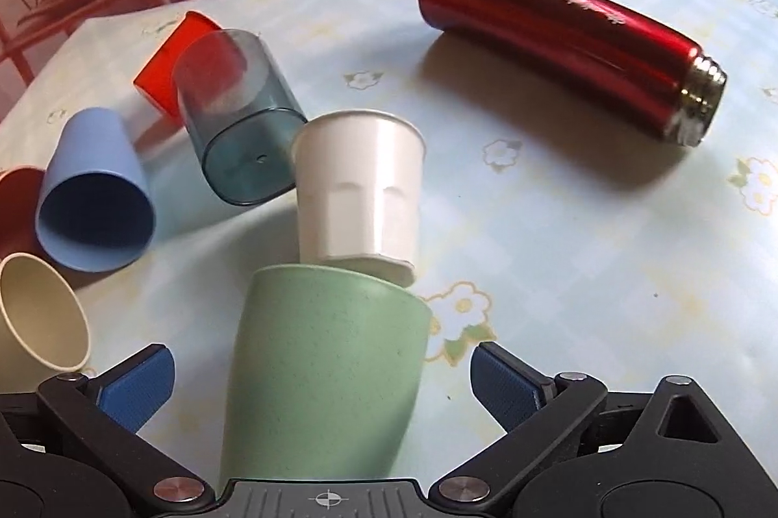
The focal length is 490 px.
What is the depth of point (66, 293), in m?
0.25
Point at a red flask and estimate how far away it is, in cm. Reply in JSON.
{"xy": [635, 65], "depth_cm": 20.0}
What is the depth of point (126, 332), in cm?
24.9
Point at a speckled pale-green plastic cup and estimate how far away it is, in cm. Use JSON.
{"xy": [328, 355], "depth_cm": 14.1}
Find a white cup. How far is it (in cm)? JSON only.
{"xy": [357, 162], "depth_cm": 19.7}
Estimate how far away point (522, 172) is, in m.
0.24
